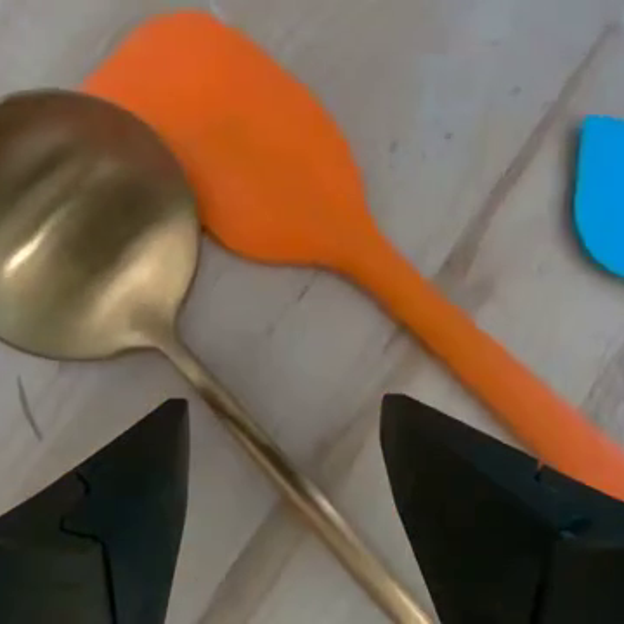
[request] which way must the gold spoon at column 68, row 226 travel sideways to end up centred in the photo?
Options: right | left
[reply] right
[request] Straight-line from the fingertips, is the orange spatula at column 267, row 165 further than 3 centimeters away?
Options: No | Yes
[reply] Yes
